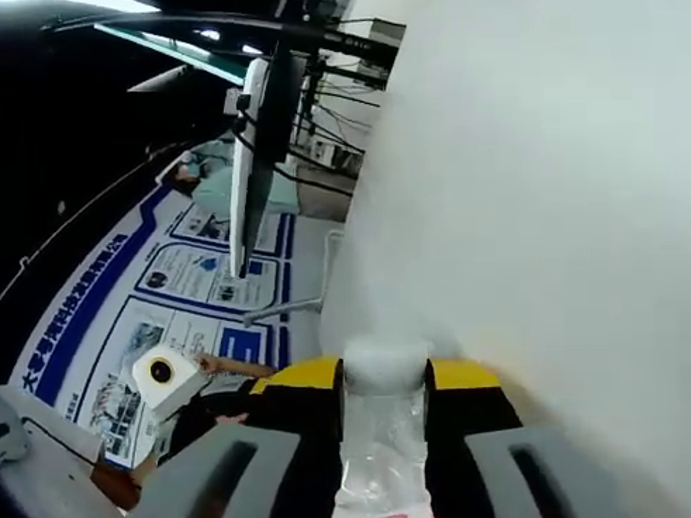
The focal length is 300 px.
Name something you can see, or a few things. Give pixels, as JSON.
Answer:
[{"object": "water bottle", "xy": [380, 489]}]

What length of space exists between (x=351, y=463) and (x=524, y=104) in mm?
308

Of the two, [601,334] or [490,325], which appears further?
[490,325]

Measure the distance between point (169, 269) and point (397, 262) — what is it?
2404 millimetres

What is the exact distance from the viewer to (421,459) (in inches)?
5.24

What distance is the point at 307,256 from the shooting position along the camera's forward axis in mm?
2692

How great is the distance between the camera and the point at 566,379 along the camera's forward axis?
6.7 centimetres

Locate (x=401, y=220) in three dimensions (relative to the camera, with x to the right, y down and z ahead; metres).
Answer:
(0.041, -0.028, 0.212)

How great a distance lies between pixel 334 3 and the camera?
3520 millimetres

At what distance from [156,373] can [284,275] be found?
221.3 centimetres

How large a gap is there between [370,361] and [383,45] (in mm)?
456

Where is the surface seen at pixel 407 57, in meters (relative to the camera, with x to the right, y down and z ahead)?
(0.058, -0.201, 0.242)

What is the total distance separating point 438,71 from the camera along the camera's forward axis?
0.572 feet

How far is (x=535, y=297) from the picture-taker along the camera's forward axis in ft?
0.282

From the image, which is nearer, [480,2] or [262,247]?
[480,2]

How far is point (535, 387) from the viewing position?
0.078 meters

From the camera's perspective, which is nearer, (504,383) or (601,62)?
(601,62)

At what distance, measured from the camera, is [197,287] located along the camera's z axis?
205.0 cm
